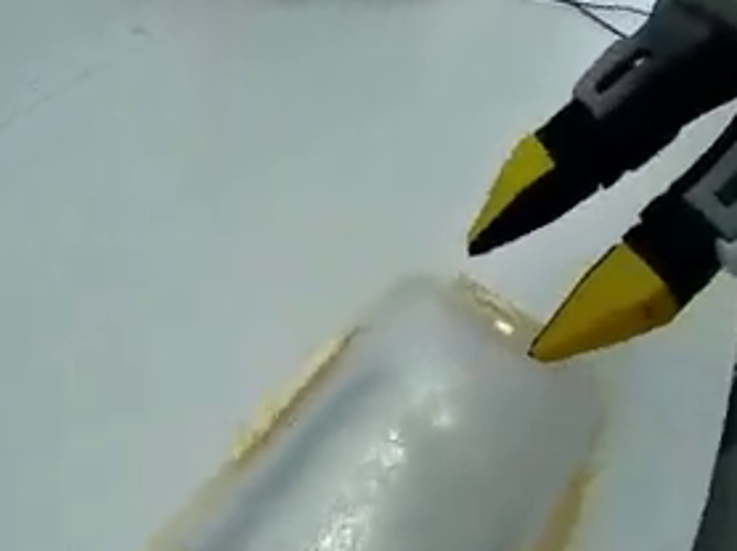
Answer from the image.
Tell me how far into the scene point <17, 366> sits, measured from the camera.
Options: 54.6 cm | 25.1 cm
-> 25.1 cm
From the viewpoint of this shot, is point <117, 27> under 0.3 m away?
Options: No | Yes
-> No
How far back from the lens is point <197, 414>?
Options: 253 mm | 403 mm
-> 253 mm
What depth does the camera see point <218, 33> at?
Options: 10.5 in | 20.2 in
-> 20.2 in
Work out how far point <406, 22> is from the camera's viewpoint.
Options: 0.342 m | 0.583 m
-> 0.583 m
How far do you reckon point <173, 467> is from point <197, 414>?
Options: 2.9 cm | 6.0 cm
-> 2.9 cm
